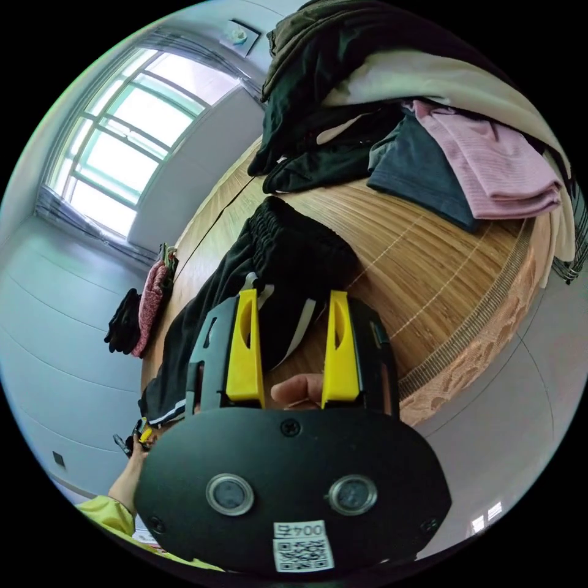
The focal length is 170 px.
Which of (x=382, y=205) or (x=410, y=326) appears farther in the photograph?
(x=382, y=205)

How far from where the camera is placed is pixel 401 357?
0.159m

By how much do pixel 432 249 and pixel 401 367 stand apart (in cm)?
14.8

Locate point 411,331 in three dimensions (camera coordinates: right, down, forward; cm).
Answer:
(12.7, 3.5, 16.1)

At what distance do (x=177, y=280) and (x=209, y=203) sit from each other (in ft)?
2.704

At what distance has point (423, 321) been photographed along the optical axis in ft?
0.508

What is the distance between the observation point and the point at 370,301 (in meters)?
0.203

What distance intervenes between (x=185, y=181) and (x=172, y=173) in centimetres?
25.4

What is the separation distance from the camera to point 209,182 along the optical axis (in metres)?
1.956

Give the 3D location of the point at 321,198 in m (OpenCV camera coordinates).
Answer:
(0.059, -0.227, 0.345)

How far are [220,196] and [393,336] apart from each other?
1.343 m

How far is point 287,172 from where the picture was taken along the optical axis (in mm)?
421

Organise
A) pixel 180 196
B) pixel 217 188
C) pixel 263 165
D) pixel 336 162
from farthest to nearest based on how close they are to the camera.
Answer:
pixel 180 196
pixel 217 188
pixel 263 165
pixel 336 162

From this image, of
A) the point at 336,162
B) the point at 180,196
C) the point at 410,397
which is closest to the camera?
the point at 410,397

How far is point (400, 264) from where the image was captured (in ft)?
0.630

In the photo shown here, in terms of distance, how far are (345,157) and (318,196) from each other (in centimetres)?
12.4

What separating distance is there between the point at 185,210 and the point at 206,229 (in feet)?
6.262

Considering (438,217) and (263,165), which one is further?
(263,165)

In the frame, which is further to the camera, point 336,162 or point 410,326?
point 336,162

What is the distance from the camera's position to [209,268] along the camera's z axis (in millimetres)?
611

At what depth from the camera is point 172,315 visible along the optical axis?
30.76 inches

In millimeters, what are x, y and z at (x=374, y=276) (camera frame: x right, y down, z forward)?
(104, -31, 211)

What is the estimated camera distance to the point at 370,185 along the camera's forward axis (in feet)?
0.807
